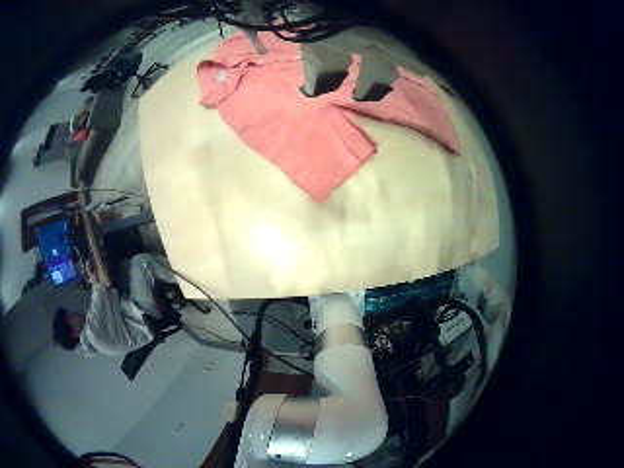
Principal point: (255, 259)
> What's the as-the-crow-flies distance from point <260, 322> to point <240, 289>?
[1] 215 millimeters
[2] 140 millimeters
[3] 91 millimeters
[3]
> Point <260, 322> — depth?
[1] 145 millimeters
[2] 306 millimeters
[2]
> How far into the scene is point <192, 328>, counting from the camera?
[1] 2759 millimeters
[2] 1910 millimeters
[2]
